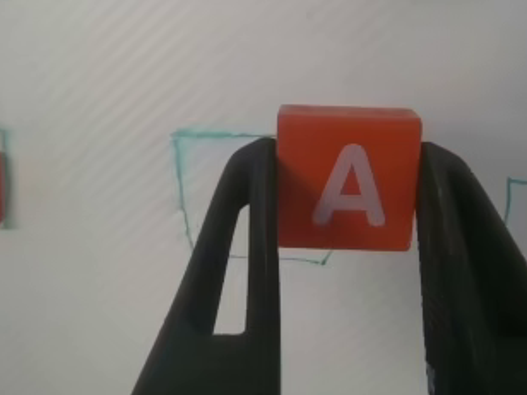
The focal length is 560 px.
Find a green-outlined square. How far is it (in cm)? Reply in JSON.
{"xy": [197, 163], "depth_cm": 20.7}
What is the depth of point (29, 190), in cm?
21.5
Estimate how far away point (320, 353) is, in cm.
22.8
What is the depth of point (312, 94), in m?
0.20
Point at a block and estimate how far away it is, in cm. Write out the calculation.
Location: (346, 146)
Edge pixels: (344, 249), (350, 109)
Size in the image = √((350 − 344)² + (249 − 109)²) = 140 px
True size ≈ 3.1 cm
Depth = focal length × true size / size in the image = 560 × 3.1 / 140 = 12.4 cm
